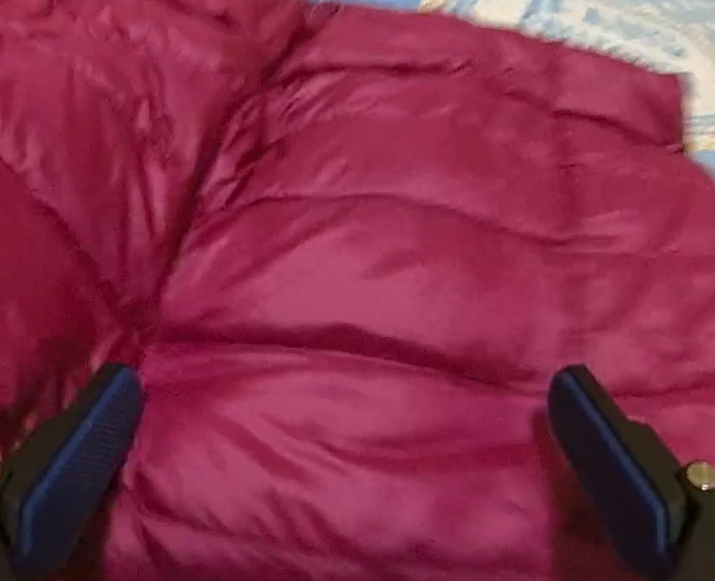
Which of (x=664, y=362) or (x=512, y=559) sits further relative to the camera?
(x=664, y=362)

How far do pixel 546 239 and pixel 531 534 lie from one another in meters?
0.100

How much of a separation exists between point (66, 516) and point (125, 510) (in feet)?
0.092

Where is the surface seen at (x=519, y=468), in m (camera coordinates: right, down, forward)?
(0.036, 0.041, 0.105)

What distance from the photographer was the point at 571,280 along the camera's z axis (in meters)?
0.150

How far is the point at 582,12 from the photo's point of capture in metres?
0.393

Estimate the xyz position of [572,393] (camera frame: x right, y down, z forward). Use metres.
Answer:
(0.045, 0.022, 0.098)

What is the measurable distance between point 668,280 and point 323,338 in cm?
12.0

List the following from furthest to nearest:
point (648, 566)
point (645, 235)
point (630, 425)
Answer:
point (645, 235), point (630, 425), point (648, 566)

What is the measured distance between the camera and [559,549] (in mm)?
93

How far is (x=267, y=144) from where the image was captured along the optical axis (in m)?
0.182

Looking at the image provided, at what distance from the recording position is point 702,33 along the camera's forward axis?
0.430m

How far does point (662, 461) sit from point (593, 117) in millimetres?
187

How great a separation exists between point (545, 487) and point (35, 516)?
98 millimetres

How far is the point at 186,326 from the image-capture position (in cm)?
13.3

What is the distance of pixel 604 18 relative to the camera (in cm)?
39.2

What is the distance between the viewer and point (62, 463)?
7.1 centimetres

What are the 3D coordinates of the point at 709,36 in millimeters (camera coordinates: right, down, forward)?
(418, -278, 429)

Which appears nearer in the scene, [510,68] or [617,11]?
[510,68]

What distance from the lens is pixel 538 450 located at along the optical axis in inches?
4.30

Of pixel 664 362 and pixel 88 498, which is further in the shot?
pixel 664 362

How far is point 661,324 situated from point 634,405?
3.1cm

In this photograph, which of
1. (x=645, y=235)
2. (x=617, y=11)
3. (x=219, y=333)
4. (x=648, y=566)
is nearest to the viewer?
(x=648, y=566)
